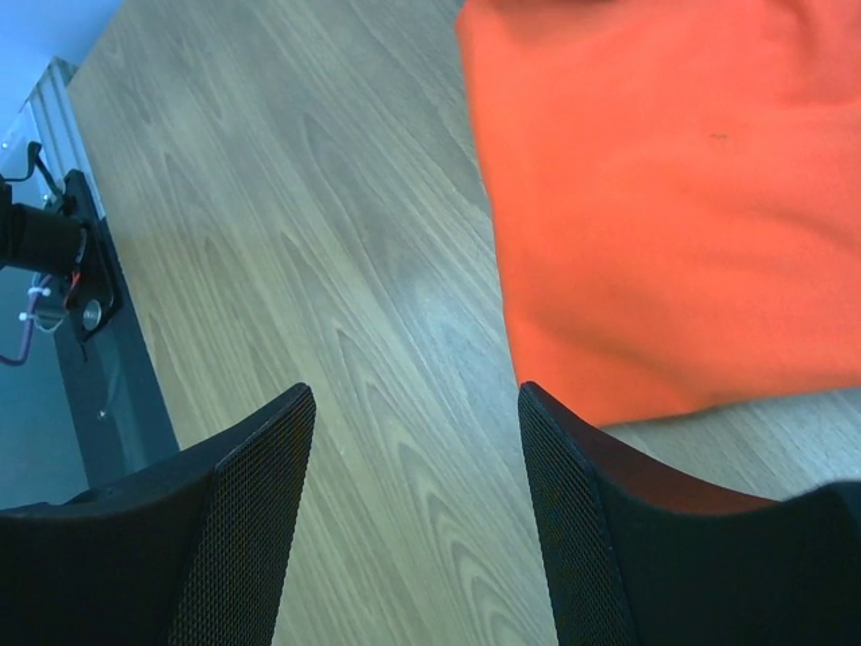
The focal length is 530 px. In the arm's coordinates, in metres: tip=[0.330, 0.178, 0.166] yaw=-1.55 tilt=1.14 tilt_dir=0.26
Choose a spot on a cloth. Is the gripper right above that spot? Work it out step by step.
Cloth: at (667, 147)
Going straight down, the gripper lands at: (559, 413)
Offset right in the image ~ 0.067 m
Offset up in the image ~ 0.127 m
Image right, in the arm's axes = (cos(yaw), sin(yaw)) = (cos(-1.55), sin(-1.55)) = (0.021, -1.000)
Image up, in the arm's axes = (-sin(yaw), cos(yaw)) = (1.000, 0.021)
Move = offset right * image right + offset up * image up = 0.067 * (0.021, -1.000) + 0.127 * (1.000, 0.021) = (0.128, -0.064) m
Goal = tip + move = (0.330, 0.178) + (0.128, -0.064) = (0.458, 0.114) m
Distance to move = sqrt(0.128**2 + (-0.064)**2) = 0.143 m
Lined up (within 0.02 m)? 0.143 >= 0.02, so no
